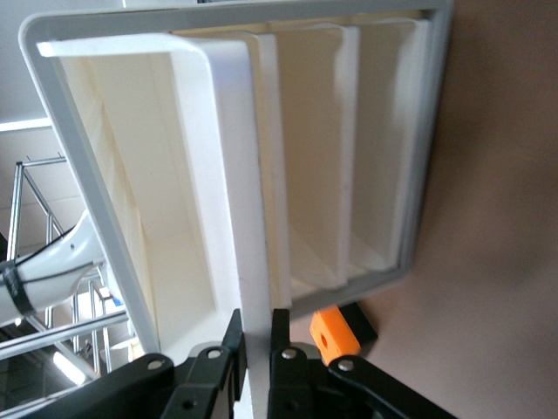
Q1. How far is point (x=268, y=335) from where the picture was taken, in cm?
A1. 13.5 centimetres

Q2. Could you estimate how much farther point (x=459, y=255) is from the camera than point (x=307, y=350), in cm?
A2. 18.2 centimetres

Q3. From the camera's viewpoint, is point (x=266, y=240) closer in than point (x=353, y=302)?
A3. yep

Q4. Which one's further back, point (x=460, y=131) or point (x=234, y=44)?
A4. point (x=460, y=131)

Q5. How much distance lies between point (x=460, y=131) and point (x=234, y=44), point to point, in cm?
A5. 25.1 centimetres

